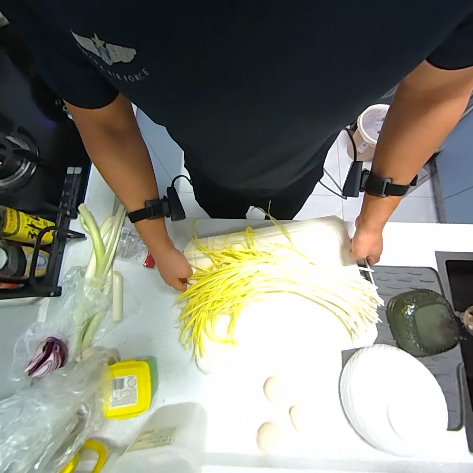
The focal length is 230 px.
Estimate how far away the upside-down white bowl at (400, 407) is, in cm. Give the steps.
Edges: (393, 346), (393, 455)
Physical size ≈ 22.3 cm
Size in pixels = 455 − 346 = 109 px
Depth = focal length × physical size ÷ size in pixels = 230 × 22.3 ÷ 109 = 47.1 cm
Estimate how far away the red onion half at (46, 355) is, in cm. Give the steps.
Edges: (62, 339), (34, 378)
Physical size ≈ 10.3 cm
Size in pixels = √((62 − 34)² + (378 − 339)²) = 48 px
Depth = focal length × physical size ÷ size in pixels = 230 × 10.3 ÷ 48 = 49.4 cm
